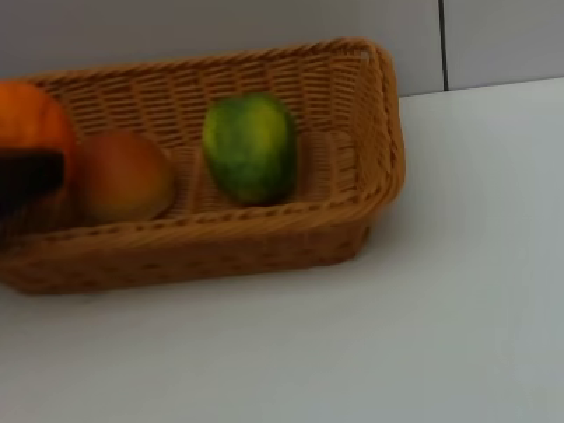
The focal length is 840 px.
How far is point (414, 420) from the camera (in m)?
0.460
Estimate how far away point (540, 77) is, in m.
0.683
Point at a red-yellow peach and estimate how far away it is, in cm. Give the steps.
Pixel: (125, 174)
Endpoints: (81, 177), (174, 177)
Span in pixels = 174 - 81 = 93 px
Actual span ≈ 5.9 cm
Distance = focal length * actual span / span in pixels = 840 * 5.9 / 93 = 53.3 cm
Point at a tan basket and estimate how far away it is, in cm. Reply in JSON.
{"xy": [357, 136], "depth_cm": 61.3}
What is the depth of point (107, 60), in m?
0.644
